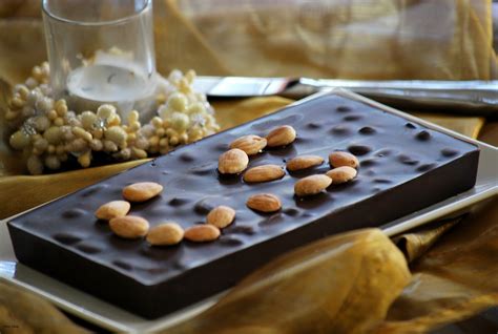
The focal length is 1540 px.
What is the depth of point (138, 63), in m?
0.998
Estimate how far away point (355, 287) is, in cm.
75.5
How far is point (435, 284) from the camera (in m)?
0.823
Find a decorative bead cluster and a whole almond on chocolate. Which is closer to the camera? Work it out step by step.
Decorative bead cluster: at (104, 123), depth: about 94.2 cm
Whole almond on chocolate: at (142, 191), depth: about 82.6 cm
Comparison: 82.6 < 94.2
Closer to the camera: whole almond on chocolate
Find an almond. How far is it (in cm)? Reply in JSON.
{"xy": [264, 173], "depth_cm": 84.3}
